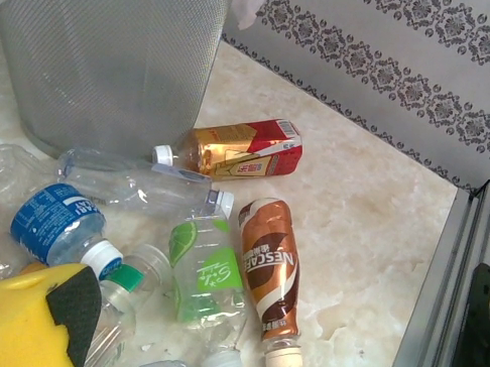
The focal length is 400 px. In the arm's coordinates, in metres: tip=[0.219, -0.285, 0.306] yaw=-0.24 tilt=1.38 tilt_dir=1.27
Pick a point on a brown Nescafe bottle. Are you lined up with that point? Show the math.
Brown Nescafe bottle: pixel (270, 255)
Spot straight below the gripper: below the picture
Gap right in the picture ≈ 0.053 m
Gap up in the picture ≈ 0.182 m
Picture right, in the arm's axes = (cos(yaw), sin(yaw)) = (cos(-0.24), sin(-0.24)) = (0.971, -0.238)
Picture up, in the arm's axes = (-sin(yaw), cos(yaw)) = (0.238, 0.971)
Move = gap right × picture right + gap up × picture up = 0.053 × (0.971, -0.238) + 0.182 × (0.238, 0.971) = (0.095, 0.164) m
New position = tip + move = (0.219, -0.285) + (0.095, 0.164) = (0.314, -0.121) m
Length of the move = √(0.095² + 0.164²) = 0.190 m
Lined up (within 0.02 m)? 0.190 ≥ 0.02, so no
